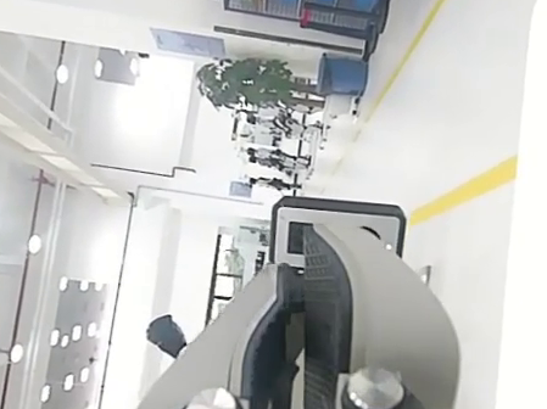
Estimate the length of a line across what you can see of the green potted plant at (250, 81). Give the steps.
True span ≈ 112.3 cm
Edges: (199, 85), (295, 79)
Span in pixels = √((295 - 199)² + (85 - 79)²) = 96 px
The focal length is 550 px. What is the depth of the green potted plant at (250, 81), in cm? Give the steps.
Depth = focal length · true span / span in pixels = 550 · 112.3 / 96 = 643.4 cm
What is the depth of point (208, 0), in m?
5.202
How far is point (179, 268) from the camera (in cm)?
772.0
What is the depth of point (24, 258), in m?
7.101
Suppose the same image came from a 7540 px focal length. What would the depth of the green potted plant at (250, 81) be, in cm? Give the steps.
Depth = focal length · true span / span in pixels = 7540 · 112.3 / 96 = 8820.2 cm
